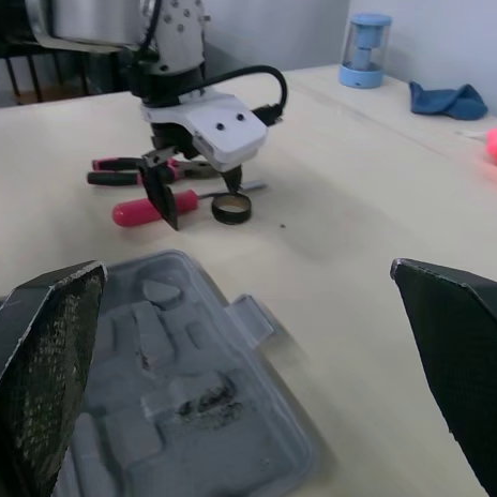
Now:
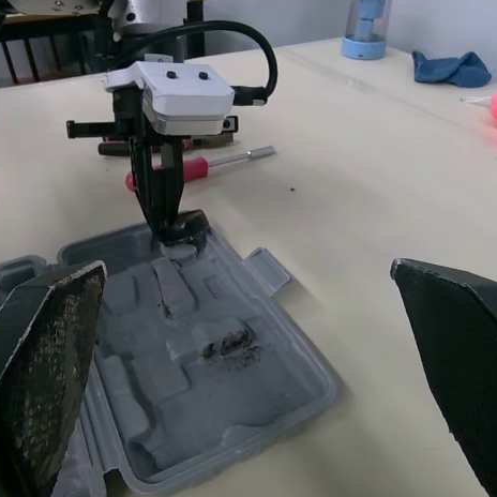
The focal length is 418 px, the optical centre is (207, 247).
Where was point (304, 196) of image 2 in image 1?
[294, 234]
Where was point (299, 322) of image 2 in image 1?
[282, 377]
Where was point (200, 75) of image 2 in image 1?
moved
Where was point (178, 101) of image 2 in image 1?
moved
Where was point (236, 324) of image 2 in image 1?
[215, 378]
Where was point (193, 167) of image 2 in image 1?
[183, 200]
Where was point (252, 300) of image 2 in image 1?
[234, 351]
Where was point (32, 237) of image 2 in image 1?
[13, 272]
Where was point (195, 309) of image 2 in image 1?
[174, 359]
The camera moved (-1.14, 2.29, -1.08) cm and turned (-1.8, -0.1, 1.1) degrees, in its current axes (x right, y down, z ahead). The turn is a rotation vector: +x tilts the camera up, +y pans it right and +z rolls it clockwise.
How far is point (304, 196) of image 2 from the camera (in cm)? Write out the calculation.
Same point in image 1: (294, 234)
Lens distortion: small
Without the rotation = (294, 234) rotated by (1.8, 0.1, -1.1) degrees = (295, 219)
Shift in y = 219 - 196 = 23 px
Pixels from centre = 219 - 247 = -28 px
Depth = (focal length * move down - pixels from centre * move ahead) / shift = (418 * 2.29 - (-28) * (-1.08)) / 23 = (957.22 - 30.24) / 23 = 926.98 / 23 = 40.3 cm
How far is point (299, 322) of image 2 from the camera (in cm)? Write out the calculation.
Same point in image 1: (282, 377)
Lens distortion: small
Without the rotation = (282, 377) rotated by (1.8, 0.1, -1.1) degrees = (284, 361)
Shift in y = 361 - 322 = 39 px
Pixels from centre = 361 - 247 = 114 px
Depth = (focal length * move down - pixels from centre * move ahead) / shift = (418 * 2.29 - 114 * (-1.08)) / 39 = (957.22 - (-123.12)) / 39 = 1080.34 / 39 = 27.7 cm
